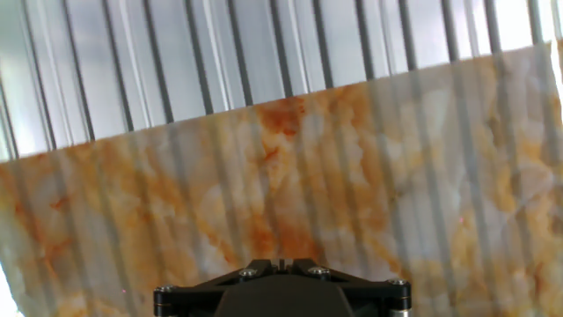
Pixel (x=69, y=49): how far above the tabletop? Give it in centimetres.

0.0 cm.

